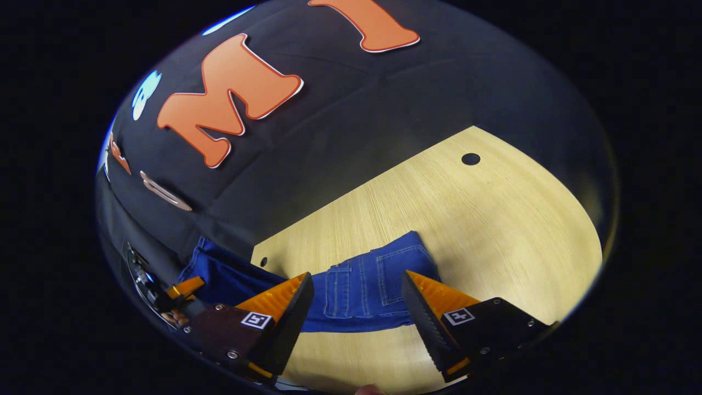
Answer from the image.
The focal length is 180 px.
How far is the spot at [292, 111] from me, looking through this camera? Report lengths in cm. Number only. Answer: 33.3
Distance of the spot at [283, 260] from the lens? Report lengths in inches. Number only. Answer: 22.8
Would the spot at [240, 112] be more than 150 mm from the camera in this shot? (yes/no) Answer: Yes.
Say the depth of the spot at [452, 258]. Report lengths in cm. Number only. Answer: 26.9
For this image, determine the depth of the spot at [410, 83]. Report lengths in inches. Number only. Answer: 12.4
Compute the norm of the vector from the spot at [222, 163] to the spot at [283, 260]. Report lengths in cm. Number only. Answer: 43.1
